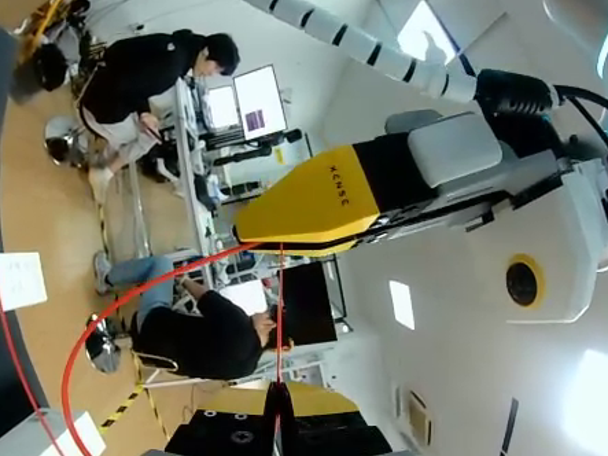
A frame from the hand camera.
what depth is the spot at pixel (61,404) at 0.79 m
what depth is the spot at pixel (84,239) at 1.42 m
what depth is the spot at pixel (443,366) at 2.58 m
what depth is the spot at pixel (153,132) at 1.41 m
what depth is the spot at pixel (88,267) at 1.41 m
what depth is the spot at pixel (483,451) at 1.69 m
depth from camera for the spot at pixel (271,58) 3.09 m
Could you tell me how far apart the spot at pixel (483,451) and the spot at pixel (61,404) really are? 3.25 m
